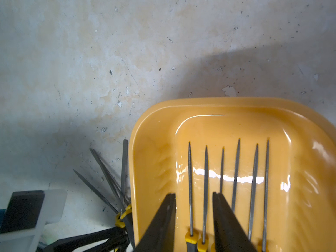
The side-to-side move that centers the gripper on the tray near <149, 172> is 44 millimeters to the left.
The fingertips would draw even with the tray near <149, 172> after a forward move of 54 millimeters.
